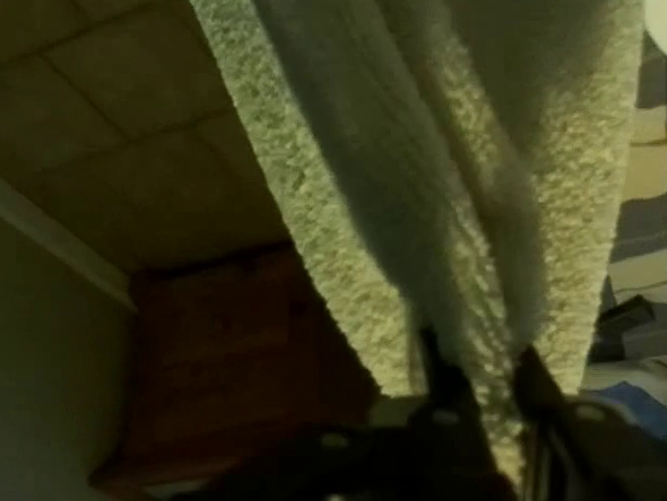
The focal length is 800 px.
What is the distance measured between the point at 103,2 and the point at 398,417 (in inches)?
58.14

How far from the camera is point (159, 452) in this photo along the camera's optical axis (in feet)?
6.720

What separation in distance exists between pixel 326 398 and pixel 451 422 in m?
1.954

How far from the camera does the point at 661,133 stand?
0.754m

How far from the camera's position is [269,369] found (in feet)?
6.932

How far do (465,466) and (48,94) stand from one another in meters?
1.699

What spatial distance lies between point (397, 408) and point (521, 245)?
1.59 inches

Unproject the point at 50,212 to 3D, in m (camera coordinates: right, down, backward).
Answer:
(-0.709, -0.093, -2.011)

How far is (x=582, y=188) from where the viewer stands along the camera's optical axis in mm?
161

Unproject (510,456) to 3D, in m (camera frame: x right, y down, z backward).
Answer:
(0.033, 0.039, -0.149)

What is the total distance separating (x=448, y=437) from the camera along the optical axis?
0.121 m

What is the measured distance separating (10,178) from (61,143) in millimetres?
193

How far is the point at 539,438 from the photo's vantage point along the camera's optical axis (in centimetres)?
13.6

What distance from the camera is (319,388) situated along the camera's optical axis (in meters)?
2.063

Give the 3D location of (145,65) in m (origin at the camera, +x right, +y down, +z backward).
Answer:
(-0.374, -0.367, -1.606)

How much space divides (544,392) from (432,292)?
0.028 metres

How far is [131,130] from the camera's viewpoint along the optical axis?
1.770 m

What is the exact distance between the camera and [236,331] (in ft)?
7.210
